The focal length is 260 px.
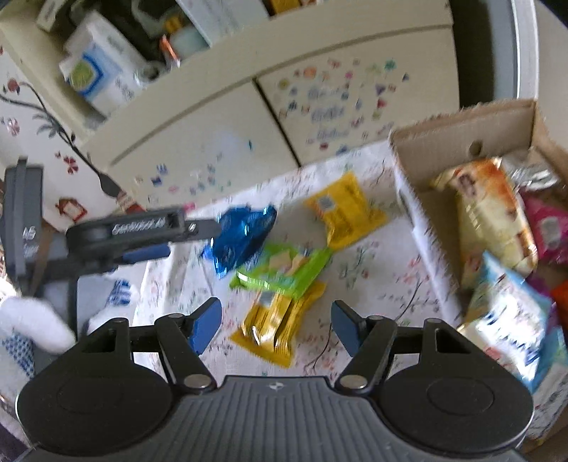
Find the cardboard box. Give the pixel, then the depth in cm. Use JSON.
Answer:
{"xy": [462, 124], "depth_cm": 17.4}

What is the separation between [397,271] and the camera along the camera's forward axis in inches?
8.51

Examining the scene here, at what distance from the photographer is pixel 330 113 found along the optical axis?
11.76 inches

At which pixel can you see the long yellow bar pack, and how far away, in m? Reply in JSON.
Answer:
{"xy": [280, 320], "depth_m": 0.219}

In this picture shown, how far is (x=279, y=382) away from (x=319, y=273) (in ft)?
0.65

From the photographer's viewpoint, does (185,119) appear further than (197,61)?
Yes

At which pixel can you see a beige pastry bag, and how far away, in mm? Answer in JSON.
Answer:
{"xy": [490, 210], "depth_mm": 145}

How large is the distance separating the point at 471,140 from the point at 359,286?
7.04 inches

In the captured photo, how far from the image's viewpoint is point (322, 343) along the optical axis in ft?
0.69

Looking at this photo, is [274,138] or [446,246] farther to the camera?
[274,138]

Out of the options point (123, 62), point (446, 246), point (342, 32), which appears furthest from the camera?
point (123, 62)

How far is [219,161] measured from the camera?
1.138 feet

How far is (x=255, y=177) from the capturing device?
372 mm

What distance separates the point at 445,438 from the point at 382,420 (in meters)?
0.01

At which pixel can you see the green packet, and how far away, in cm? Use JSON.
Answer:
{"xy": [284, 267], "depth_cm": 24.7}

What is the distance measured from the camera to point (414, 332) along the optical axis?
0.08 m

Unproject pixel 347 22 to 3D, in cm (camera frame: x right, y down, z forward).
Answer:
(7.8, -23.8, 20.4)

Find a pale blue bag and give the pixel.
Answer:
(511, 320)

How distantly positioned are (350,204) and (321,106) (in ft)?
0.44

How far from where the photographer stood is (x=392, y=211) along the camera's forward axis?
0.832 feet

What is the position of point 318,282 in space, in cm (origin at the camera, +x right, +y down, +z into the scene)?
(4.0, 3.7, 24.0)

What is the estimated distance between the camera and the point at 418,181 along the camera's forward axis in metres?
0.22
